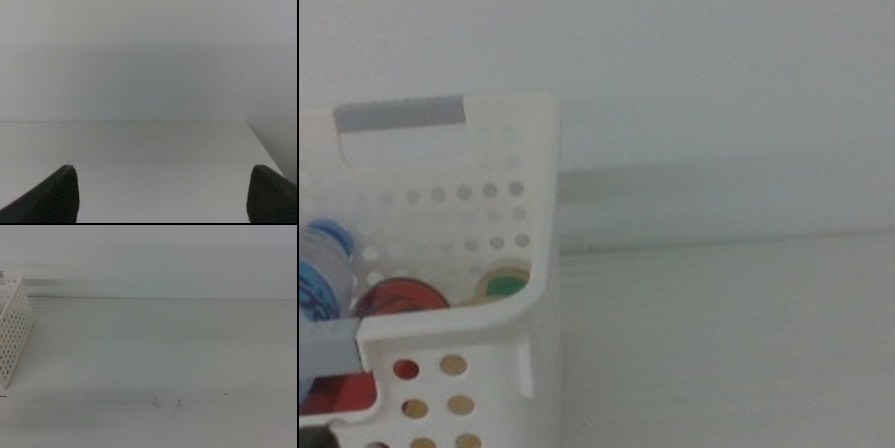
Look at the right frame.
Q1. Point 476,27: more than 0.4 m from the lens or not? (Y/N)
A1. Y.

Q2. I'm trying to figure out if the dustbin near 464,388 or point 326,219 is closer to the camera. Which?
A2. The dustbin near 464,388.

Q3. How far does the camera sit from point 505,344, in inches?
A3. ~10.5 in.

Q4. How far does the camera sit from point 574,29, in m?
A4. ~0.579 m.

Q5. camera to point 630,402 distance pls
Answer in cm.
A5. ~47.0 cm.

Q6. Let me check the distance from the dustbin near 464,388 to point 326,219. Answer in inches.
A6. ~11.5 in.

